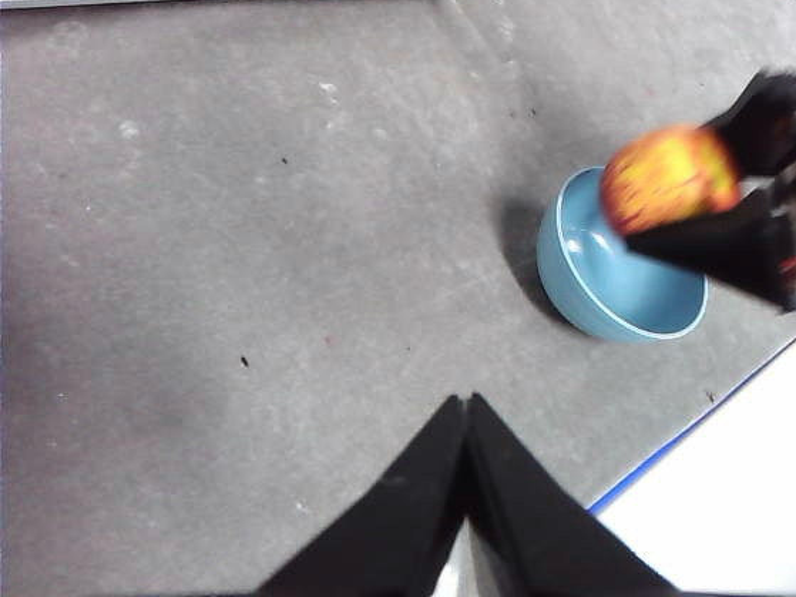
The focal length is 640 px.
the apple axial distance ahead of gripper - 0.214 m
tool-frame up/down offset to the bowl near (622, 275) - 0.105 m down
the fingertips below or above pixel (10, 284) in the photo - below
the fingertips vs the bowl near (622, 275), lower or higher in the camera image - lower
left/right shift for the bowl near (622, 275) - 0.111 m to the right
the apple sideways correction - 0.100 m to the right
